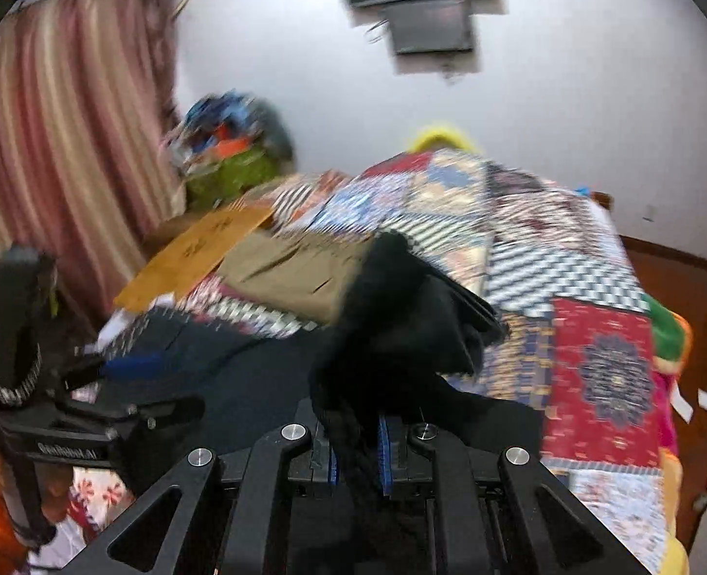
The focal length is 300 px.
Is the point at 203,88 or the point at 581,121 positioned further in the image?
the point at 203,88

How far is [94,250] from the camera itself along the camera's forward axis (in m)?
1.14

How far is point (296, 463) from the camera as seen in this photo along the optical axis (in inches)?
2.78

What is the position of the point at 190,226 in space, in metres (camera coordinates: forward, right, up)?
(1.109, -0.672, 0.259)

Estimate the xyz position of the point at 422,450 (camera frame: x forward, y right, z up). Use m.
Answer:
(0.072, 0.019, -0.044)

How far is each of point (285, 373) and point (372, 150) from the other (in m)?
1.54

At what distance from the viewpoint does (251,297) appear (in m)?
0.47

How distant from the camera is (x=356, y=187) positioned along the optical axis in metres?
0.75

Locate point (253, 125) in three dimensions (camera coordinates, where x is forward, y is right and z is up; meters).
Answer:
(1.467, -0.558, 0.922)

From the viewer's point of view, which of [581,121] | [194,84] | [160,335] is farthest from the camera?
[194,84]

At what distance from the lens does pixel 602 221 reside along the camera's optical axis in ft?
1.37

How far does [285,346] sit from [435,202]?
450 millimetres

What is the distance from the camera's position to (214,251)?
2.542ft

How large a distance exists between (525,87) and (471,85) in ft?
0.89

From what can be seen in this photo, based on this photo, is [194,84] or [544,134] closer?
[544,134]

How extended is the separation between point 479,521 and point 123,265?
1.82 m

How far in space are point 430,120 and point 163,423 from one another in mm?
1586

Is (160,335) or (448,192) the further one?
(448,192)

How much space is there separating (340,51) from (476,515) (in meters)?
1.75

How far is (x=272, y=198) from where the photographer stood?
1.07 meters

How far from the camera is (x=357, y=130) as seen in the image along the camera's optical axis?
1509 millimetres

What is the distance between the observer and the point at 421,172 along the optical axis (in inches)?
26.93

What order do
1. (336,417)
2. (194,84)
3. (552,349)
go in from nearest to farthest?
(336,417), (552,349), (194,84)
